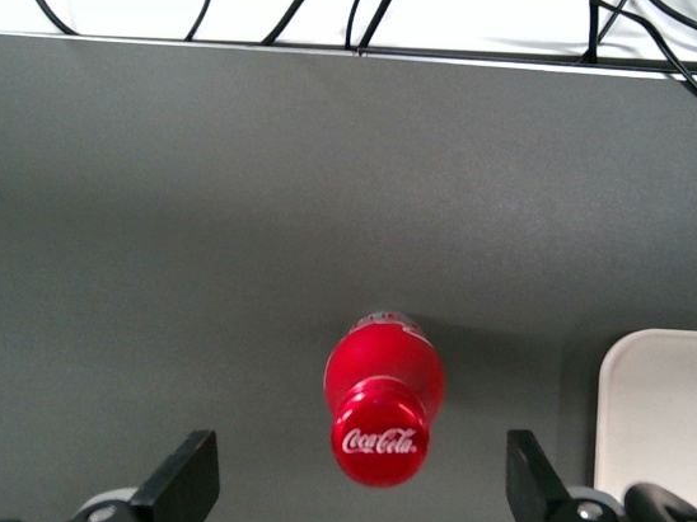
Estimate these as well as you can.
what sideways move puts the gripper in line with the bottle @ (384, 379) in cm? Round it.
1 cm to the right
